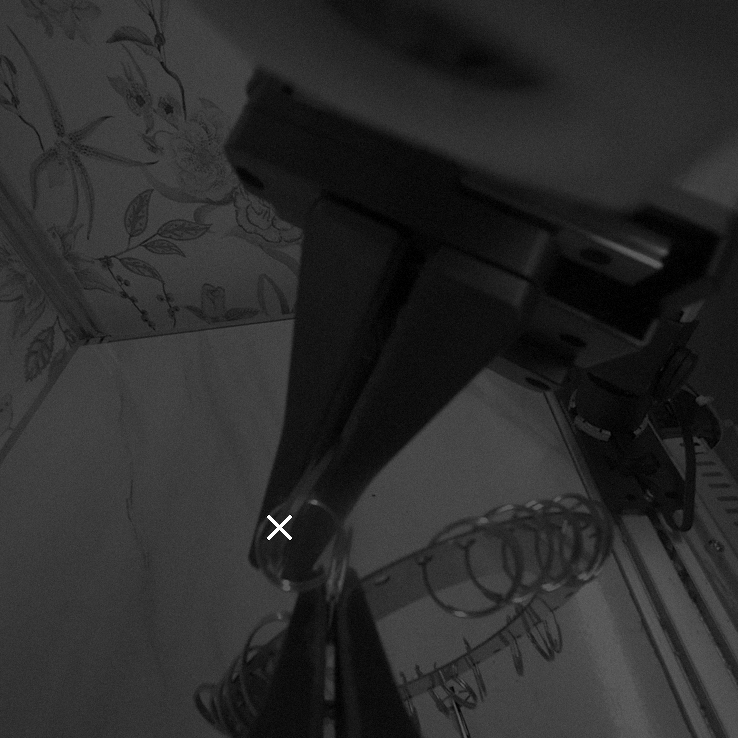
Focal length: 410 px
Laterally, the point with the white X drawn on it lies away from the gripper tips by 1.0 centimetres left.
